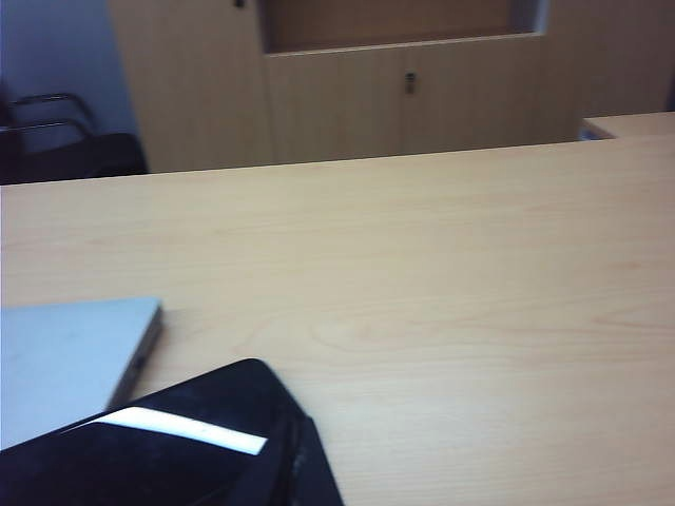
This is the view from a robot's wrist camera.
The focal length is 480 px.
Ranking the phone at (159, 444) and point (521, 254) by distance from the camera, which comes out farther?
Point (521, 254).

Ranking point (655, 230) and point (232, 187) by distance from the camera, which comes out farther?
Point (232, 187).

Ranking point (301, 122) and point (249, 285) by distance from the camera, which comes out farther?
Point (301, 122).

